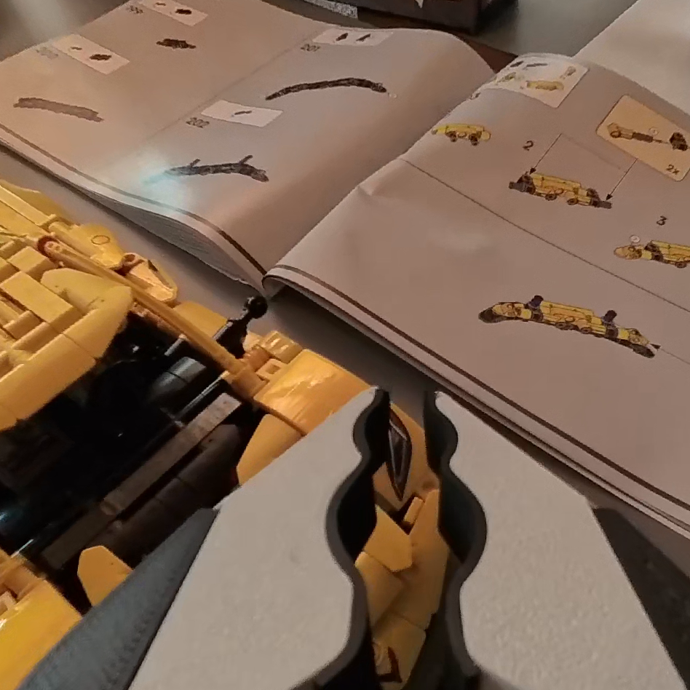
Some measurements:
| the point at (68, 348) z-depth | 170 mm |
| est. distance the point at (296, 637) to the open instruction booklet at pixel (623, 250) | 239 mm |
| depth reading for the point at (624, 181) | 276 mm |
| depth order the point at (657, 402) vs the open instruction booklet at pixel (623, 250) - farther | the open instruction booklet at pixel (623, 250) |
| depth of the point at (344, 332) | 255 mm |
